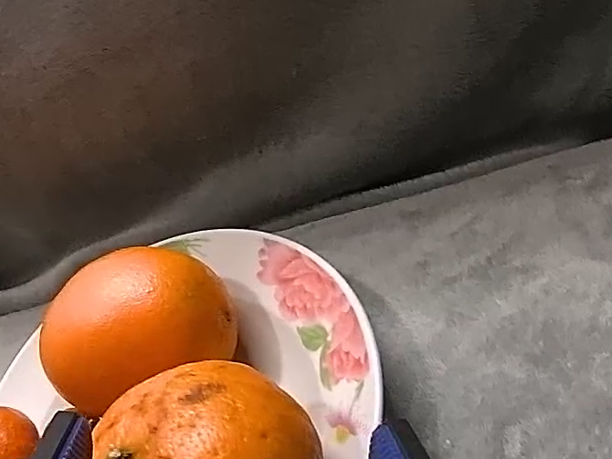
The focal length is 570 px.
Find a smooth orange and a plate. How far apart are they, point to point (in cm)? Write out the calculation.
Smooth orange: at (137, 328), depth ≈ 18.5 cm
Plate: at (337, 346), depth ≈ 18.0 cm
Gap across the image ≈ 6.6 cm
Depth gap = 18.5 - 18.0 = 0.5 cm
Total distance = √(gap across the image² + depth gap²) = √(6.6² + 0.5²) = 6.6 cm
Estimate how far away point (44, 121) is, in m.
0.242
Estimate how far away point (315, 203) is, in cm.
26.8
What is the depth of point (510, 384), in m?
0.164
